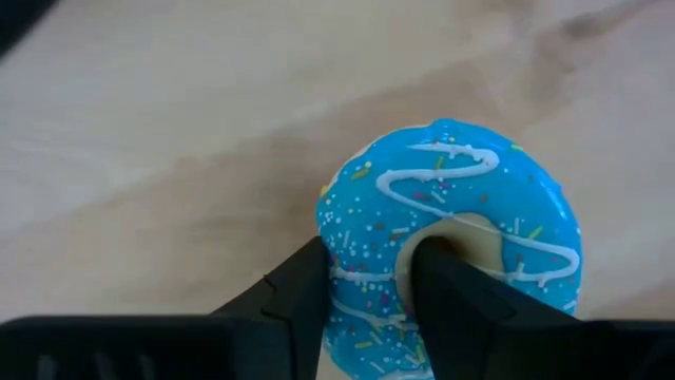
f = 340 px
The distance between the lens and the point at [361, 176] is 0.090 m.
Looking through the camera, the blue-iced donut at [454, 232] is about 0.089 m away.
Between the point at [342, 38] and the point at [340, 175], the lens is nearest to the point at [340, 175].
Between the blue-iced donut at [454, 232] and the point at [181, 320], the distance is 0.070 m.
